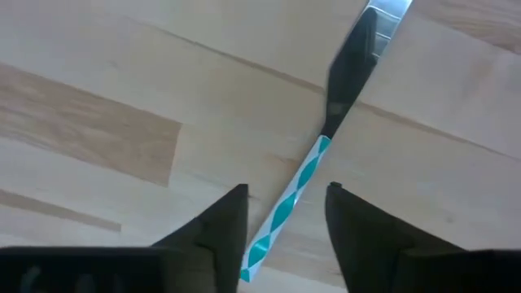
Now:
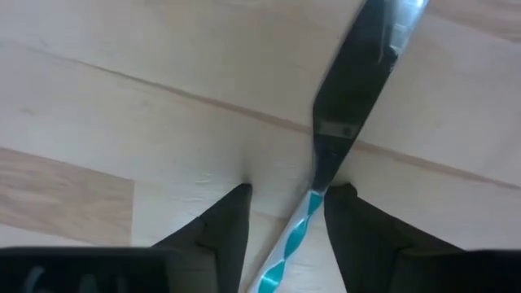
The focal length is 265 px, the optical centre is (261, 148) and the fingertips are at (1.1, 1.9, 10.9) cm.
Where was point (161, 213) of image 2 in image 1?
[201, 152]
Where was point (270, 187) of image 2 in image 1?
[287, 133]
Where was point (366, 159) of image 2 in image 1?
[362, 114]
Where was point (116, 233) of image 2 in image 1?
[159, 170]
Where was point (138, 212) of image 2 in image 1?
[180, 151]
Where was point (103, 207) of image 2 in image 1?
[153, 146]
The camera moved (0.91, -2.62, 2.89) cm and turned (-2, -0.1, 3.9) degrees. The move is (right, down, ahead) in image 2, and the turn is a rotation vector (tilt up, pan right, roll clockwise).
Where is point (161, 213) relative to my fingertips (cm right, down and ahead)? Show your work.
In image 1: (201, 152)
Lens distortion: small
Corrected for the turn = (201, 152) rotated by (2, 0.1, -3.9) degrees = (202, 147)
Disparity in y = 147 − 213 = -66 px
Pixels from centre = 147 − 148 = -1 px
Depth = (focal length × move down − pixels from centre × move ahead) ÷ disparity = (265 × (-2.62) − (-1) × 2.89) ÷ (-66) = (-694.3 − (-2.89)) ÷ (-66) = -691.41 ÷ (-66) = 10.5 cm
Right of the camera = (x − centre x) × depth ÷ focal length = (161 − 261) × 10.5 ÷ 265 = -4.0 cm
Down from the camera = (y − centre y) × depth ÷ focal length = (213 − 148) × 10.5 ÷ 265 = 2.6 cm
From the fingertips = (right, down, depth) − fingertips = (-4.0, 2.6, 10.5) − (1.1, 1.9, 10.9) = (-5.1, 0.7, -0.4) cm
Between the fingers? no
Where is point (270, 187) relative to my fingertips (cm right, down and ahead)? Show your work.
In image 1: (287, 133)
Lens distortion: small
Corrected for the turn = (287, 133) rotated by (2, 0.1, -3.9) degrees = (286, 122)
Disparity in y = 122 − 187 = -65 px
Pixels from centre = 122 − 148 = -26 px
Depth = (focal length × move down − pixels from centre × move ahead) ÷ disparity = (265 × (-2.62) − (-26) × 2.89) ÷ (-65) = (-694.3 − (-75.14)) ÷ (-65) = -619.16 ÷ (-65) = 9.5 cm
Right of the camera = (x − centre x) × depth ÷ focal length = (270 − 261) × 9.5 ÷ 265 = 0.3 cm
Down from the camera = (y − centre y) × depth ÷ focal length = (187 − 148) × 9.5 ÷ 265 = 1.4 cm
From the fingertips = (right, down, depth) − fingertips = (0.3, 1.4, 9.5) − (1.1, 1.9, 10.9) = (-0.8, -0.5, -1.4) cm
Between the fingers? yes
